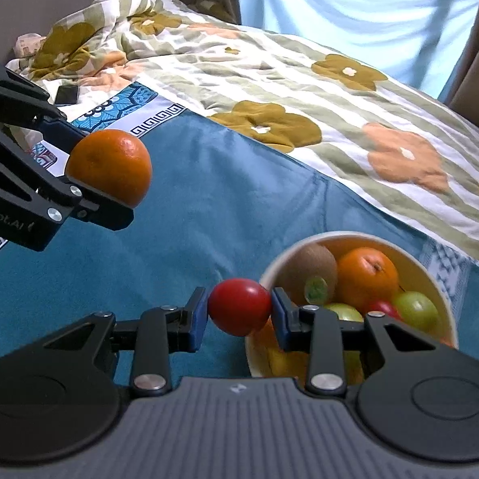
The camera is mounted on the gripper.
Pushing the larger orange at (108, 160) away from the red cherry tomato at (238, 303): left or right, camera view?
left
If y coordinates were measured upward from the bottom edge of the photo, which of the larger orange at (108, 160) or the kiwi would have the larger y?
the larger orange
Ranked by vertical place in the image, with rank 1 nearest the top edge, which of the larger orange at (108, 160) or the kiwi has the lower-numbered rank?
the larger orange
Say someone nudges the kiwi straight toward the middle of the picture. Would it slide right or left?
left
If the larger orange at (108, 160) tows the kiwi behind it, which way is the pair heading in the image, right or left?
left
In a depth map coloured red for near and blue for far, would the kiwi be redder than the red cherry tomato at (238, 303)?
no
